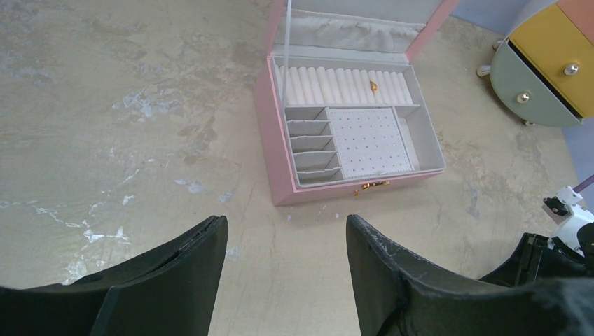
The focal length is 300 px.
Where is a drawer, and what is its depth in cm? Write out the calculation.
Pixel: (514, 80)
Edges: (493, 61), (556, 126)
Apparent size = sqrt((556 - 493)^2 + (126 - 61)^2) = 91 px
True size ≈ 18.2 cm
Distance = focal length * true size / apparent size = 300 * 18.2 / 91 = 60.0 cm
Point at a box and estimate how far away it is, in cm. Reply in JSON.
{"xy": [351, 145], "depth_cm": 37.5}
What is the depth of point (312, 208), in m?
0.412
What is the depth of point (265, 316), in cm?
35.0
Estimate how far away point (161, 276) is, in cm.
7.8
